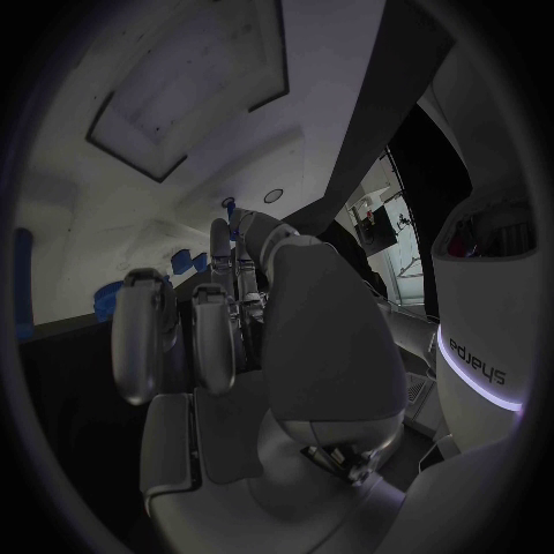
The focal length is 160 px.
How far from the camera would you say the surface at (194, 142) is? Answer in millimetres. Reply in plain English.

Estimated at 51 millimeters.

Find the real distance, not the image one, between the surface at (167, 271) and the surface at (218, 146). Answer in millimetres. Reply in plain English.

I'd say 170 millimeters.

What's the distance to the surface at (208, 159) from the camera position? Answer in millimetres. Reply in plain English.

Depth: 79 millimeters.

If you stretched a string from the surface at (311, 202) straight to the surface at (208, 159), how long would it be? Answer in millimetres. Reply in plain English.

roughly 193 millimeters

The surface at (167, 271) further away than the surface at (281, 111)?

yes

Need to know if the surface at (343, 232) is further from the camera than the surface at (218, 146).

yes

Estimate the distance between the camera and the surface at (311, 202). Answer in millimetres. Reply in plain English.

About 239 millimeters from the camera.

